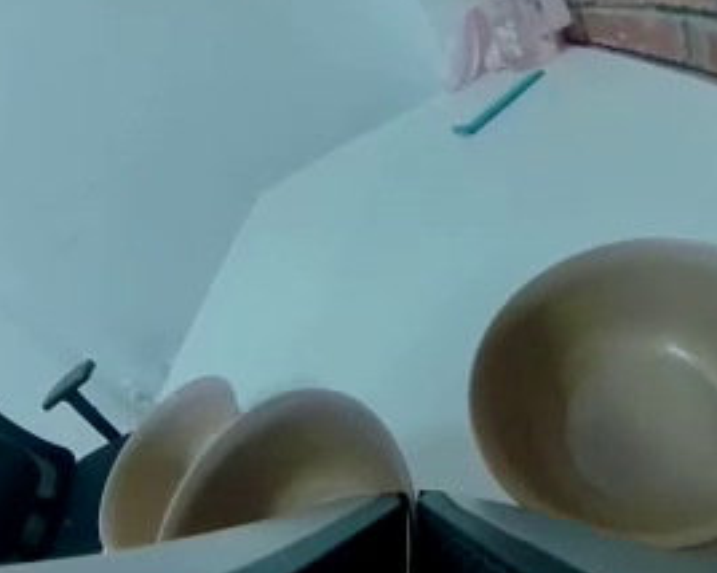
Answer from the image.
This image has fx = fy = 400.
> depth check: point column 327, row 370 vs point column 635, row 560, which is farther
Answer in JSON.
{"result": "point column 327, row 370"}
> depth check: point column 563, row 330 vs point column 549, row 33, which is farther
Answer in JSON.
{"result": "point column 549, row 33"}
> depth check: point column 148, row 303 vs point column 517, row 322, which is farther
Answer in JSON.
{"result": "point column 148, row 303"}
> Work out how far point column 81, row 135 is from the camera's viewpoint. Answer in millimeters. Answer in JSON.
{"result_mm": 868}
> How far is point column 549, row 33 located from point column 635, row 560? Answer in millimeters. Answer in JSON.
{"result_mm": 629}
